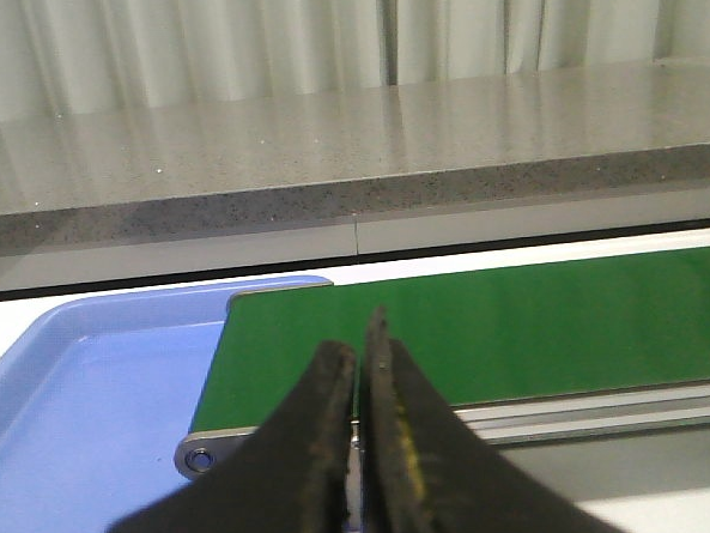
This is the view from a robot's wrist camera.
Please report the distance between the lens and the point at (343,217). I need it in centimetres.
About 62 centimetres.
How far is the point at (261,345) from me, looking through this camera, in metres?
About 0.38 metres.
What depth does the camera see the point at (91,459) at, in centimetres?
About 40 centimetres.
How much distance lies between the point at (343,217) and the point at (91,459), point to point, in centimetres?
About 32 centimetres.
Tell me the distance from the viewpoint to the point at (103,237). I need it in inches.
About 24 inches.
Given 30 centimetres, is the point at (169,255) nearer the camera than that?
No.
